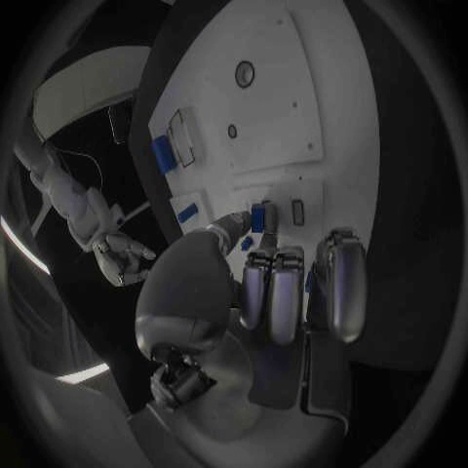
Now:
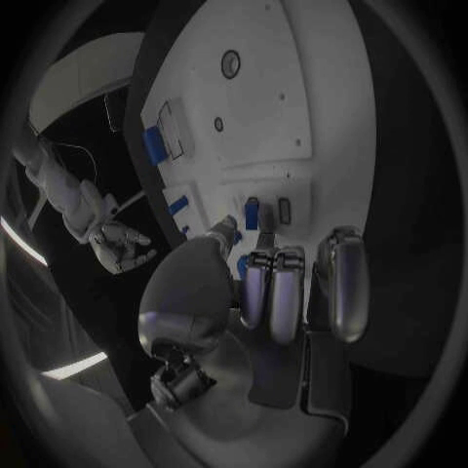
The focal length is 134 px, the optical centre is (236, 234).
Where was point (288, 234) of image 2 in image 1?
[297, 235]
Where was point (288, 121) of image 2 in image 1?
[300, 127]
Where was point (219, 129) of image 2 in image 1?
[233, 136]
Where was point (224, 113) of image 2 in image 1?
[238, 121]
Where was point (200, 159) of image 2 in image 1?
[211, 166]
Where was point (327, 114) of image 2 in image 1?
[335, 119]
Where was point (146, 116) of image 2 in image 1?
[154, 126]
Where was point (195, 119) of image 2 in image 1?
[207, 127]
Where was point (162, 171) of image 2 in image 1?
[169, 180]
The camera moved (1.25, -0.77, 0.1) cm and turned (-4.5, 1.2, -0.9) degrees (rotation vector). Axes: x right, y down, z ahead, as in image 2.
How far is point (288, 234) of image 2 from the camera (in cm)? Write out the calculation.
Match in image 1: (297, 235)
Lens distortion: small
With the camera's turn undone = (297, 235) rotated by (4.5, -1.2, 0.9) degrees = (294, 225)
Shift in y = 225 − 234 = -9 px, too small to triangulate
Depth ≈ 13.5 cm
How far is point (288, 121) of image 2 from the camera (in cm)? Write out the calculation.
Match in image 1: (300, 127)
Lens distortion: too large to triangulate
Depth ≈ 8.3 cm
